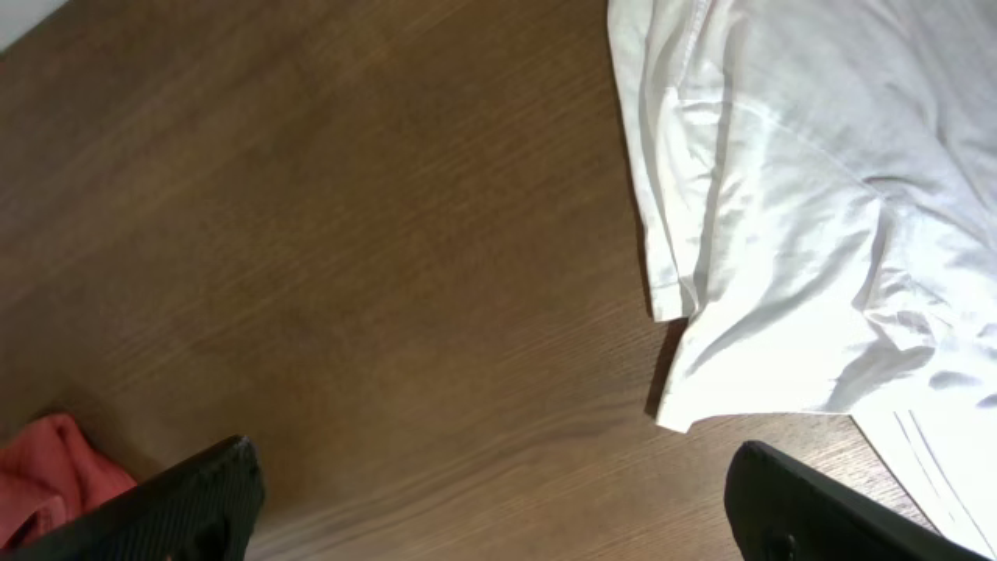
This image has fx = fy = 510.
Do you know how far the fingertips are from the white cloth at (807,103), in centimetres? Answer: About 29.1 cm from the white cloth at (807,103).
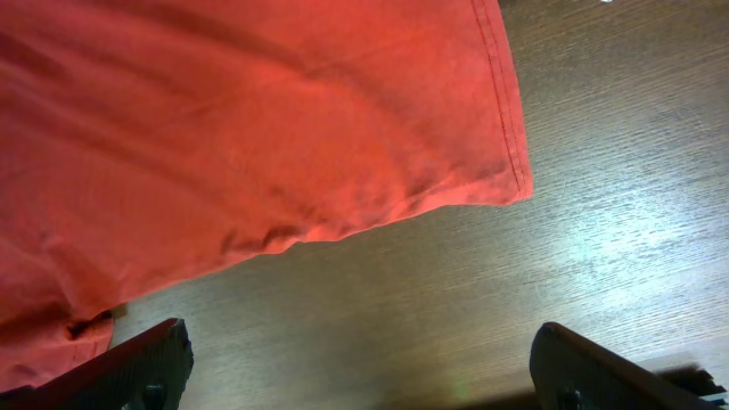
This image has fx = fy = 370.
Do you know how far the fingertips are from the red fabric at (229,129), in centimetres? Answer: About 22.0 cm from the red fabric at (229,129).
